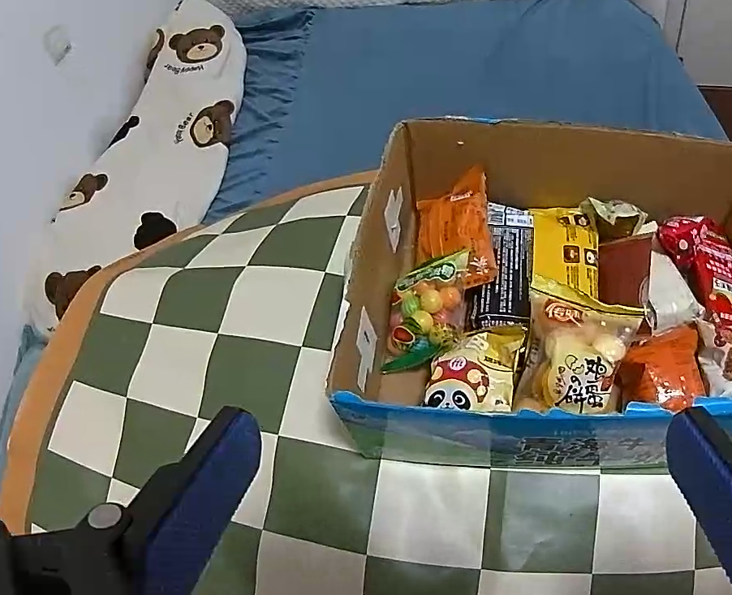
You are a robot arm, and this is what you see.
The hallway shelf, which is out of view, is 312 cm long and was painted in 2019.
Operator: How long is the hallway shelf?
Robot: 312 cm
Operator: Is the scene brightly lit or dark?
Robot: Brightly lit
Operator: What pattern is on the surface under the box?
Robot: Green and white checks
Operator: If I'm looking through this camera, how far away is pixel (561, 558)? Tell me briefly.
Robot: It's roughly 29.6 cm from the lens.
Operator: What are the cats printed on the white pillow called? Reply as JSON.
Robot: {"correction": "The animals printed on the white pillow are bears, not cats."}
Operator: Of the two, pixel (238, 58) and pixel (256, 178), which is closest to the camera? Tell me briefly.
Robot: pixel (256, 178)
